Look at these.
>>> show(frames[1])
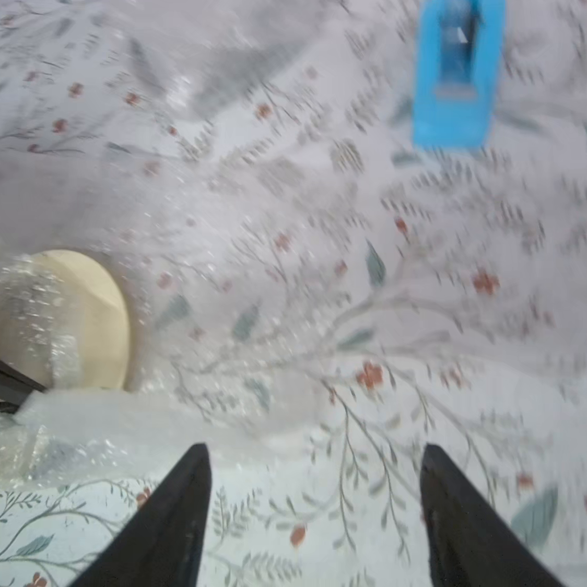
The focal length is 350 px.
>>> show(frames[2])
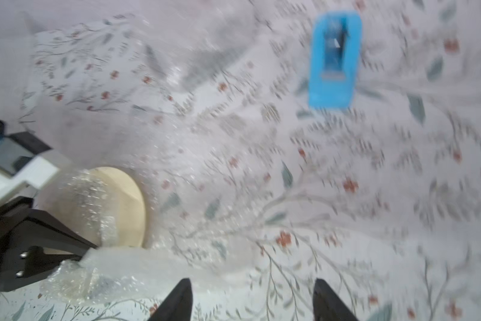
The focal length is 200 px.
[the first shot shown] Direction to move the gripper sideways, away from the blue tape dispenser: left.
